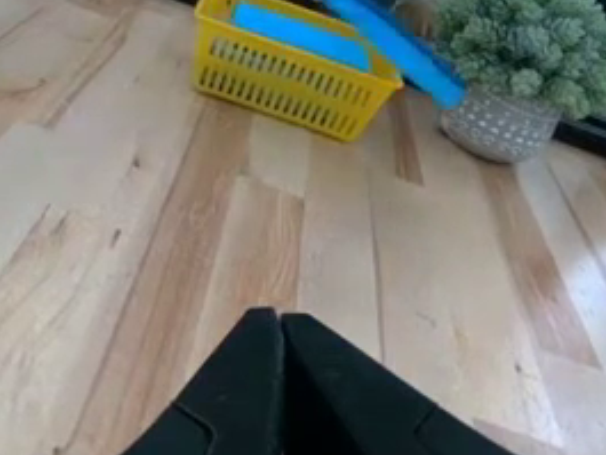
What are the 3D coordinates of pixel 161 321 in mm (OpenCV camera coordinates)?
(-65, 43, 333)

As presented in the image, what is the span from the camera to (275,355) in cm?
8.8

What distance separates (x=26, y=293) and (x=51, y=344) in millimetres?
31

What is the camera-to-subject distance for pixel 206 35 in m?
0.528

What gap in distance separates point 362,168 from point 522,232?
0.126 m

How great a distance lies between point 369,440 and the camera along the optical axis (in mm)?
68

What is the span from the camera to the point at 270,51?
533mm

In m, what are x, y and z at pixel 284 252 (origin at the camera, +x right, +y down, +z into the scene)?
(-0.011, 0.014, 0.419)

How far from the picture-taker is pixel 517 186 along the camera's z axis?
2.101 ft

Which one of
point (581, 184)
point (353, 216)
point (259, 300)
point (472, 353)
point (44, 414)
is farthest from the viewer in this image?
point (581, 184)

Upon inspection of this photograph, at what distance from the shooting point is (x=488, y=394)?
385mm

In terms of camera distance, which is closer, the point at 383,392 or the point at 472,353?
the point at 383,392

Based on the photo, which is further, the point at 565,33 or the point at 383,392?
the point at 565,33

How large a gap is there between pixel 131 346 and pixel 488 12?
0.426 m

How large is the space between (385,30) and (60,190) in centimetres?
20.7

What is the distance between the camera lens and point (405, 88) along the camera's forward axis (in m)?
0.752

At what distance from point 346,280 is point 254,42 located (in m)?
0.204

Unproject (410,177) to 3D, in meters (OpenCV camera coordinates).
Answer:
(0.080, -0.038, 0.576)

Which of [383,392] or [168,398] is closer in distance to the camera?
[383,392]

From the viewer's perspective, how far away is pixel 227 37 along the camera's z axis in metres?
0.528

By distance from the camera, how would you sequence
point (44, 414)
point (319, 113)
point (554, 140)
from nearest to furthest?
point (44, 414), point (319, 113), point (554, 140)

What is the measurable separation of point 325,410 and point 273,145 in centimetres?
46.3

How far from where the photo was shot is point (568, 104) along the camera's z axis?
1.967 ft
